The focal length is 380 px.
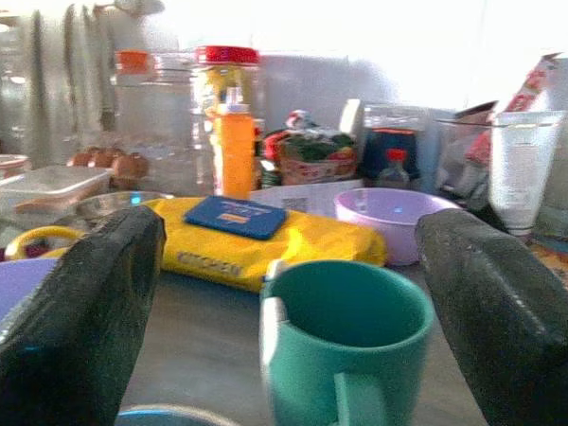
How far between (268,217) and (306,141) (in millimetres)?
168

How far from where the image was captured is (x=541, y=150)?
0.440 m

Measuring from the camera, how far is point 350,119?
58.2 centimetres

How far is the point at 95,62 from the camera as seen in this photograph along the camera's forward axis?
838 millimetres

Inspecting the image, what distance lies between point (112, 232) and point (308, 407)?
0.419 feet

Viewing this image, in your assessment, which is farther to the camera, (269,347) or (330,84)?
(330,84)

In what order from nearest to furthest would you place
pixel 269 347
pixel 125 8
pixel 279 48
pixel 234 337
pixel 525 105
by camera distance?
pixel 269 347 < pixel 234 337 < pixel 525 105 < pixel 279 48 < pixel 125 8

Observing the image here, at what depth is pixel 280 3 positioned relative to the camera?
2.151ft

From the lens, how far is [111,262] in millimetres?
65

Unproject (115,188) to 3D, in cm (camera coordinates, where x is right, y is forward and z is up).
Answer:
(-29.1, 65.6, 4.2)

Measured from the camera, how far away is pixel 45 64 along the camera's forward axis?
0.907 meters

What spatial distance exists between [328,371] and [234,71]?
1.876 ft

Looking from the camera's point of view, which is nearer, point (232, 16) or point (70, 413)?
point (70, 413)

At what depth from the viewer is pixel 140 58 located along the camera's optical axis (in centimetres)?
77.5

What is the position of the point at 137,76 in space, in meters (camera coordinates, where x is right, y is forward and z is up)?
(-0.299, 0.769, 0.279)

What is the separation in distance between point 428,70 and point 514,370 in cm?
59.2

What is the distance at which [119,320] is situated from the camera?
67 millimetres

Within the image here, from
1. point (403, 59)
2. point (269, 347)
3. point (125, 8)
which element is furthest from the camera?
point (125, 8)

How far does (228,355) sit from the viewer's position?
0.278 metres

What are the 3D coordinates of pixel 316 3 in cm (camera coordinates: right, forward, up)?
(5.4, 62.8, 34.9)

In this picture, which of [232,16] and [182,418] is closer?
[182,418]

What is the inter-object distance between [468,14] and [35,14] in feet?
3.033

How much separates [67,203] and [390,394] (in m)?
0.500
